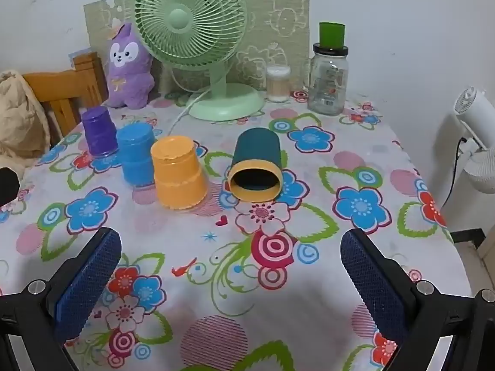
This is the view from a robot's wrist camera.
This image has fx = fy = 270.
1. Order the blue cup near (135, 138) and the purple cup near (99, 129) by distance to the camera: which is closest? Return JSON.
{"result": "blue cup"}
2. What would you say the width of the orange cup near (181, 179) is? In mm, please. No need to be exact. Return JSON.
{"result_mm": 59}
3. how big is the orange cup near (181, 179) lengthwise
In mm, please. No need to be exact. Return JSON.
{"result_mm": 92}
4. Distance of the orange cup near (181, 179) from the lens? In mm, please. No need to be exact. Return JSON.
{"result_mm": 305}
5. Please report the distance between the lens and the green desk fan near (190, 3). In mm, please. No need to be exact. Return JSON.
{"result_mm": 375}
